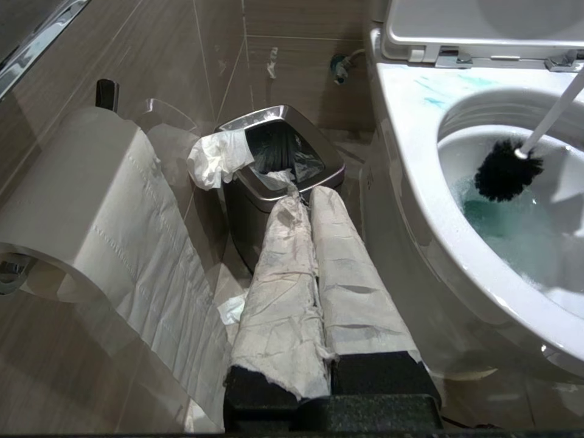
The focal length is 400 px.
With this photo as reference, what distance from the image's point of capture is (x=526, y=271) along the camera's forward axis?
585 mm

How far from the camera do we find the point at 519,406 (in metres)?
0.705

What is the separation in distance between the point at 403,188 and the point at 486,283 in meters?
0.154

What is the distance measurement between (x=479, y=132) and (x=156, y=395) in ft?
2.093

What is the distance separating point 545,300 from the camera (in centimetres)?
38.8

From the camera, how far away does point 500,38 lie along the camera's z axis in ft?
1.955

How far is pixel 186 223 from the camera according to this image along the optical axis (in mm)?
636

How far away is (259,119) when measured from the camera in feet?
2.410

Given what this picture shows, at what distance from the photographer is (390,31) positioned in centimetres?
59.4

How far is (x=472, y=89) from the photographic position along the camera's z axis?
596 mm

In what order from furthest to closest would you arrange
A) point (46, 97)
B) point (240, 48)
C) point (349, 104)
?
1. point (349, 104)
2. point (240, 48)
3. point (46, 97)

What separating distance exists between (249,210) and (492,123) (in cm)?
41.3

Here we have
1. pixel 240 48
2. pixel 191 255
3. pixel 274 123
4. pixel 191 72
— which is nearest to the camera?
pixel 191 255

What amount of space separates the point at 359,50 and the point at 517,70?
426 millimetres

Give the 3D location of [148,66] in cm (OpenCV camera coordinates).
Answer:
(-16.2, -17.1, 43.4)

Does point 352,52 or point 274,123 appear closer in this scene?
point 274,123

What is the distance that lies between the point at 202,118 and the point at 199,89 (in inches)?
1.93

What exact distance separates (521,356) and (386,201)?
0.260m

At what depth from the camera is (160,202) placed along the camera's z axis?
0.887ft

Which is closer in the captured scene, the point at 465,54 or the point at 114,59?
the point at 114,59

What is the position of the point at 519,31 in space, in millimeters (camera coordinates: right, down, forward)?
(326, -270, 587)

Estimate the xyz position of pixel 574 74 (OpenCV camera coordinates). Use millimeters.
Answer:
(425, -218, 620)

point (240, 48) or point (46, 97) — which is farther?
point (240, 48)
